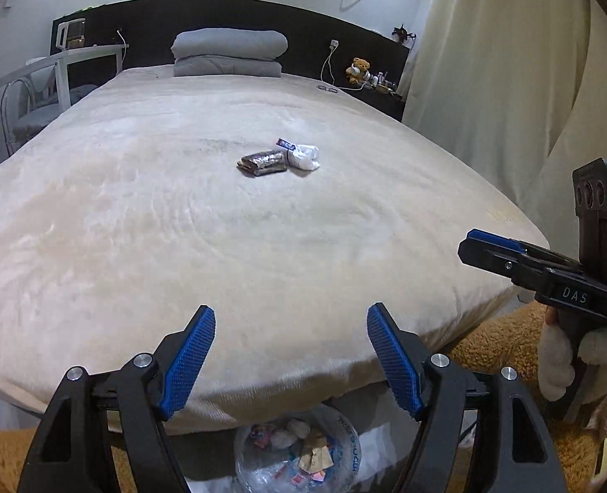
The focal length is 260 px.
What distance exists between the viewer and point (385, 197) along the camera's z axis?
40.5 centimetres

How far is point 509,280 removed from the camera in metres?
0.368

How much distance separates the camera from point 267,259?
25.9 centimetres

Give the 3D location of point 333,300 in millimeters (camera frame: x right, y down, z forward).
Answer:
(29, 52, 244)

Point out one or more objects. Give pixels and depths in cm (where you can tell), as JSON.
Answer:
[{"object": "cream curtain", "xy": [501, 90]}, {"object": "cream bed cover", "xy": [166, 216], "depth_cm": 25.9}, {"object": "crumpled white wrapper", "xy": [304, 156], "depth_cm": 35.5}, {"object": "dark shiny wrapper", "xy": [264, 162], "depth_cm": 34.4}, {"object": "clear trash bin", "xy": [293, 463]}, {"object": "small blue-and-white scrap", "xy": [286, 145], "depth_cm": 36.8}]

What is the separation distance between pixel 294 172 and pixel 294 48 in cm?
182.9

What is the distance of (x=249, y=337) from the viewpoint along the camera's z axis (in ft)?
0.646

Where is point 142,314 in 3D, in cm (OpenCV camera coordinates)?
(-13.1, 5.6, 17.7)

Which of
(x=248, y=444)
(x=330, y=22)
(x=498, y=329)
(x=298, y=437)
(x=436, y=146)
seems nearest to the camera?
(x=498, y=329)

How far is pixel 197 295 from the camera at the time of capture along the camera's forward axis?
8.15 inches

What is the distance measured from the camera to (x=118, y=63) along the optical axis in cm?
110.8

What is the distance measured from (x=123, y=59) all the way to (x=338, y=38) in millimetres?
1652

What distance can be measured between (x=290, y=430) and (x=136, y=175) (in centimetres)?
58.8

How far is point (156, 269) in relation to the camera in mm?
210

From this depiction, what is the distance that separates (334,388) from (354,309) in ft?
0.289

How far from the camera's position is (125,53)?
1.096 meters

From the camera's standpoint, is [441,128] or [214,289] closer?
[214,289]

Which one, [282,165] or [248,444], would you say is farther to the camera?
[248,444]
